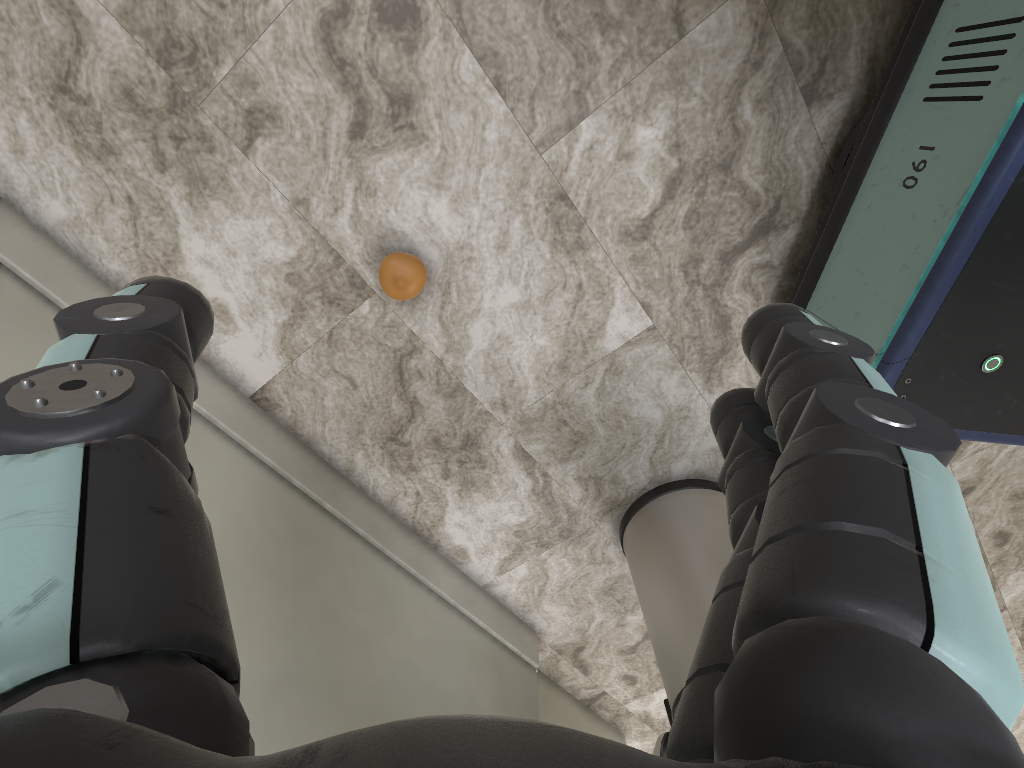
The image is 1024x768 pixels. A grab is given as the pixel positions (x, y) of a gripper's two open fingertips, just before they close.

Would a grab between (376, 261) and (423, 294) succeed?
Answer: Yes

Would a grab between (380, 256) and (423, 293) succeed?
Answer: Yes

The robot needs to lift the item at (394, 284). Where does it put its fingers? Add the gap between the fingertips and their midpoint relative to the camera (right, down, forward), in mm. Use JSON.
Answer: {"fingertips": [[375, 259], [429, 290]], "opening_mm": 84, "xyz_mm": [-153, -152, 686]}

